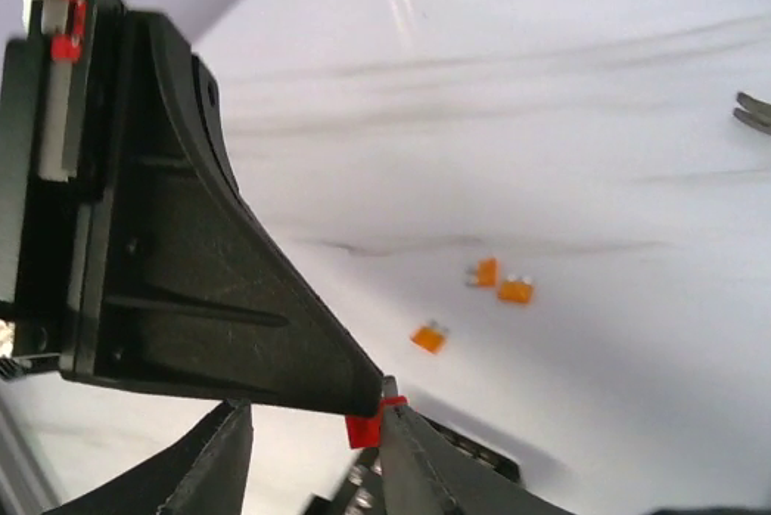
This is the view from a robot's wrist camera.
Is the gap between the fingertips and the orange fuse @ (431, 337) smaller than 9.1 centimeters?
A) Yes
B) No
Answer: B
